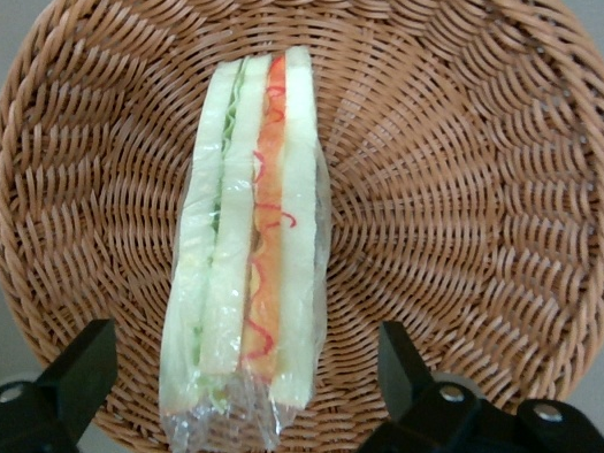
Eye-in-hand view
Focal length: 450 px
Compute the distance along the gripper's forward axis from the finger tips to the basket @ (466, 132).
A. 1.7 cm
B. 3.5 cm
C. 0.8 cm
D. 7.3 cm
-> D
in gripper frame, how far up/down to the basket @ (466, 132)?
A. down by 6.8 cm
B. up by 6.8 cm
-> B
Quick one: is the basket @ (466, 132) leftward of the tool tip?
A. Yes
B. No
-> B
